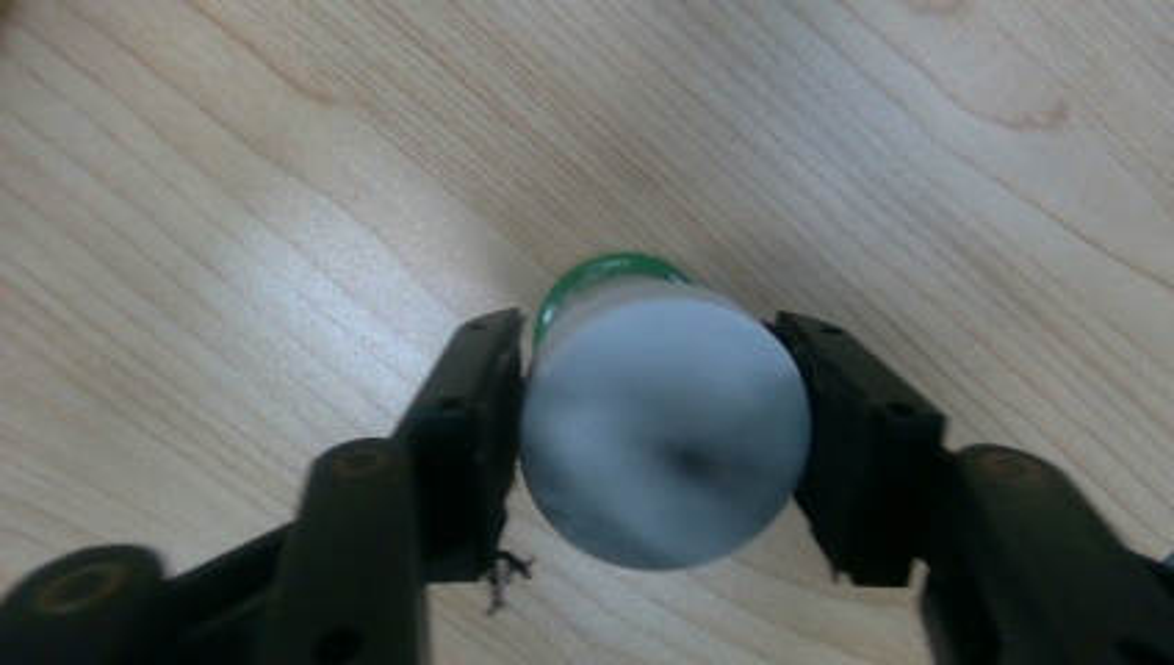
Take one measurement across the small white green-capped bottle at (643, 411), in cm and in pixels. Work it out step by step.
True size ~ 4.0 cm
Endpoints: (524, 394), (808, 436)
Size in pixels = sqrt((808 - 524)**2 + (436 - 394)**2) = 287 px
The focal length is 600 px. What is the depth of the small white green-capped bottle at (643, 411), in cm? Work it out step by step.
Distance = focal length * true size / size in pixels = 600 * 4.0 / 287 = 8.4 cm
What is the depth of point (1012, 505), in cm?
6.3
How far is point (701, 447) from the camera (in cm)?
8.2
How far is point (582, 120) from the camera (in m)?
0.120
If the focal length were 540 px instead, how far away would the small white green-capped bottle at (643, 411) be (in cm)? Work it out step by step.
Distance = focal length * true size / size in pixels = 540 * 4.0 / 287 = 7.5 cm
